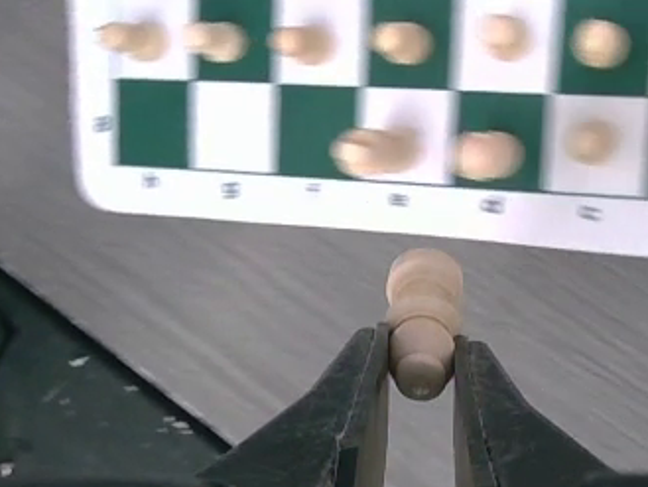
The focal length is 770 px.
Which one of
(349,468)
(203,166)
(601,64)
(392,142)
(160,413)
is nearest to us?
(349,468)

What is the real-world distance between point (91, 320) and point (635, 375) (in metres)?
0.239

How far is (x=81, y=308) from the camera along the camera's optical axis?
367 mm

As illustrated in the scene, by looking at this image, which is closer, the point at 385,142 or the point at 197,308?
the point at 385,142

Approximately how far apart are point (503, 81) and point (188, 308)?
0.166 meters

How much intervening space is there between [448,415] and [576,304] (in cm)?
7.0

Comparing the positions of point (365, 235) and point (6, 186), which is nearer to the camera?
point (365, 235)

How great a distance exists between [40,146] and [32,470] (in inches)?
6.01

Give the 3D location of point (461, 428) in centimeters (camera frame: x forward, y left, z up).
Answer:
(9.7, -1.8, -2.4)

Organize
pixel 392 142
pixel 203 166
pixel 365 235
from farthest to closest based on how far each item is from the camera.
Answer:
pixel 203 166, pixel 365 235, pixel 392 142

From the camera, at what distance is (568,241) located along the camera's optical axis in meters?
0.283

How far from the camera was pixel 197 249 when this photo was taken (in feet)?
1.121

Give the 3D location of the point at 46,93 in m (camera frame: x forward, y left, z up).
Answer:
(0.358, 0.120, 0.065)

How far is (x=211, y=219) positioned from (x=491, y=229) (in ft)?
0.393

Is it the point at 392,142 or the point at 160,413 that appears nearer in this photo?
the point at 392,142

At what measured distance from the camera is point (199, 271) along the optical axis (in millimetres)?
343

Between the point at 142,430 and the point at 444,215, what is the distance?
0.566ft

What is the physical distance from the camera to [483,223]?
0.964 feet

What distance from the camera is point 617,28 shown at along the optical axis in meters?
0.248

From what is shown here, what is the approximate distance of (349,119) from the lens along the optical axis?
308mm

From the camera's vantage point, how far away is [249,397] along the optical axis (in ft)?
1.124

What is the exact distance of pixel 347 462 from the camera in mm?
85

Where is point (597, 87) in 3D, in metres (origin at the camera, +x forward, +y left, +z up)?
(0.272, -0.100, 0.057)
